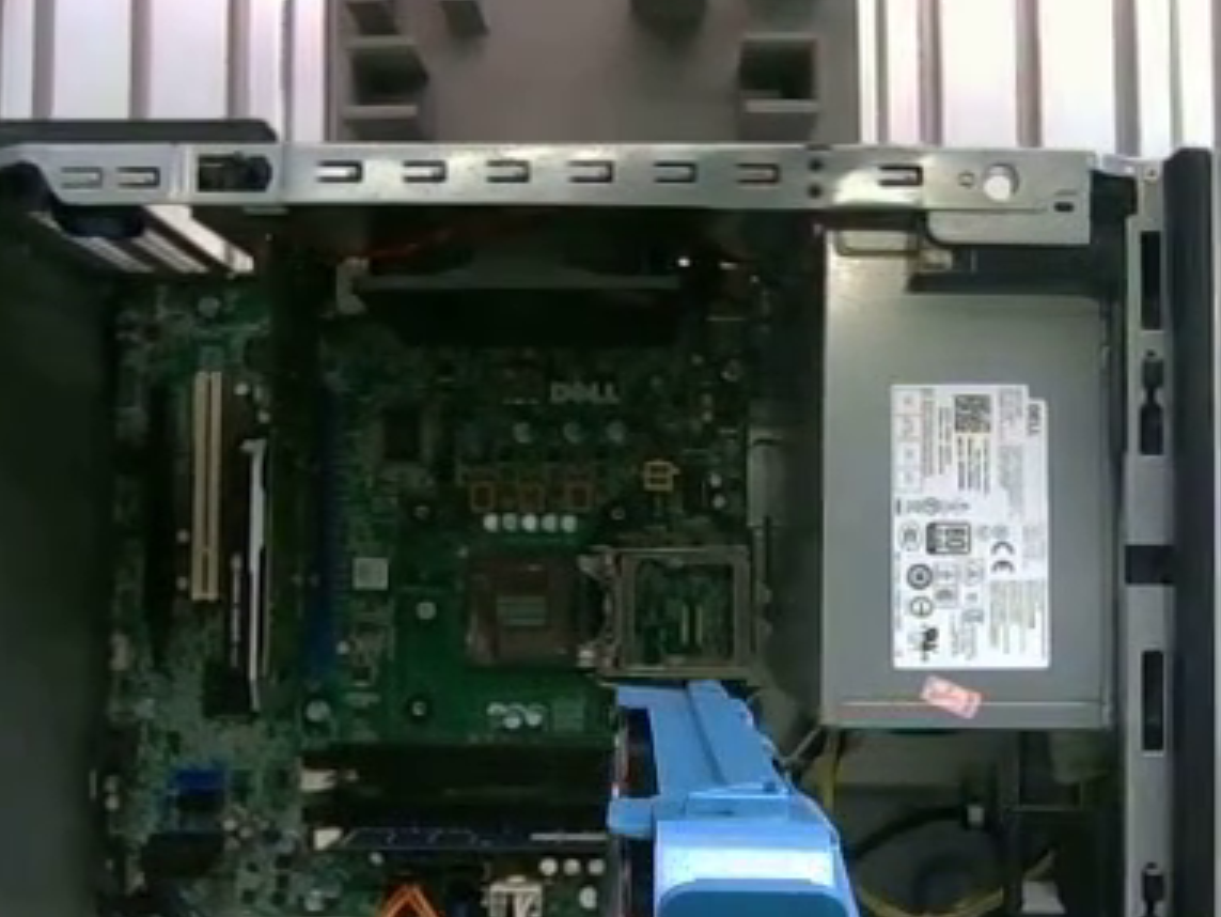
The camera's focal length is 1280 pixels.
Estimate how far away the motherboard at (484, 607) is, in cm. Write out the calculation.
Real size ≈ 24.4 cm
Edge pixels: (115, 592), (758, 619)
Size in the image = sqrt((758 - 115)^2 + (619 - 592)^2) = 644 px
Distance = focal length * real size / size in the image = 1280 * 24.4 / 644 = 48.5 cm
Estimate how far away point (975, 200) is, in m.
0.335
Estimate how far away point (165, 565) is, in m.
0.481
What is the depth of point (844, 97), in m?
0.506
